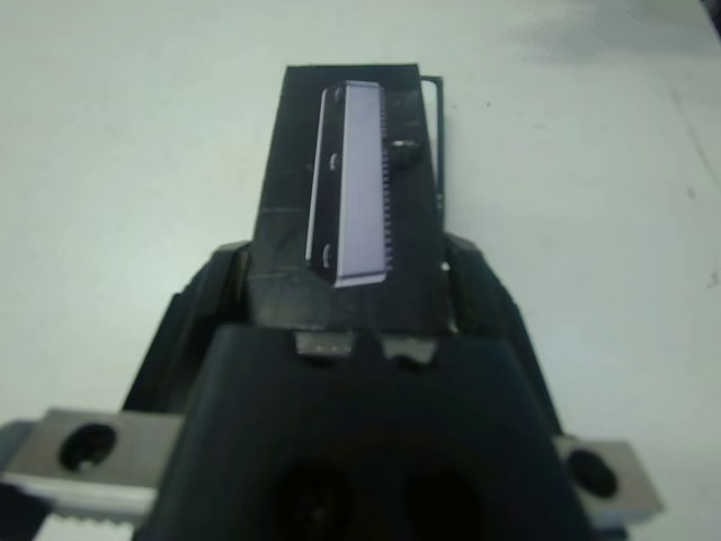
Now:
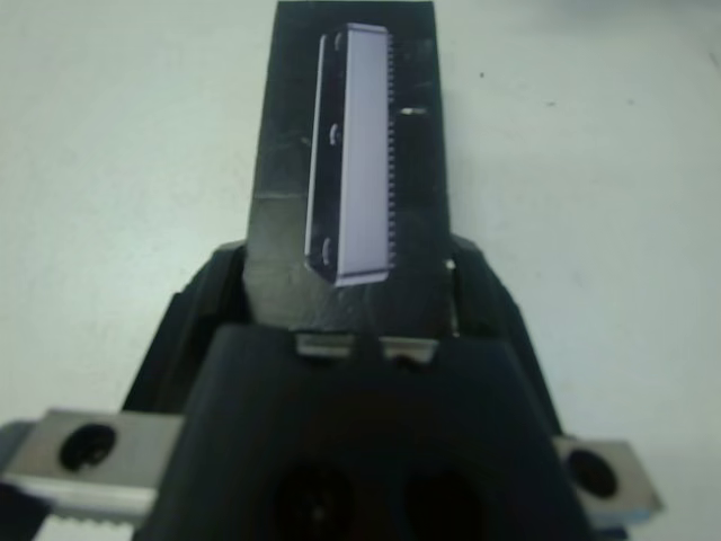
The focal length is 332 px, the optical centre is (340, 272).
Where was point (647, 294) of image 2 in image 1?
[591, 246]
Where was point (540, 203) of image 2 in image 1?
[522, 184]
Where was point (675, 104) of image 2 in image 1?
[634, 128]
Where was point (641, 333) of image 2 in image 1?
[583, 268]
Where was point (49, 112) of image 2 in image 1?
[205, 106]
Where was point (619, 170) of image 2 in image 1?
[582, 168]
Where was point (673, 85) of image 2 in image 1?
[635, 115]
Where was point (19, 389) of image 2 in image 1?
[184, 261]
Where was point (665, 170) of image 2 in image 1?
[617, 171]
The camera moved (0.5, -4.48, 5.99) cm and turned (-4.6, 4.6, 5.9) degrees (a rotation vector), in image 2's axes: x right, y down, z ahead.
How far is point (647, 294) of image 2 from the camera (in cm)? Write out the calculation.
Match in image 1: (591, 246)
Lens distortion: small
With the camera's turn undone = (591, 246) rotated by (4.6, -4.6, -5.9) degrees = (549, 198)
Disparity in x = 549 - 647 = -98 px
Pixels from centre = 549 - 340 = 209 px
Depth = (focal length × move right - pixels from centre × move ahead) / disparity = (332 × 0.5 - 209 × 5.99) / (-98) = (166 - 1251.91) / (-98) = -1085.91 / (-98) = 11.1 cm
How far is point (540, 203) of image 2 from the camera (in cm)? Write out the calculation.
Match in image 1: (522, 184)
Lens distortion: small
With the camera's turn undone = (522, 184) rotated by (4.6, -4.6, -5.9) degrees = (482, 142)
Disparity in y = 142 - 203 = -61 px
Pixels from centre = 142 - 272 = -130 px
Depth = (focal length × move down - pixels from centre × move ahead) / disparity = (332 × (-4.48) - (-130) × 5.99) / (-61) = (-1487.36 - (-778.7)) / (-61) = -708.66 / (-61) = 11.6 cm
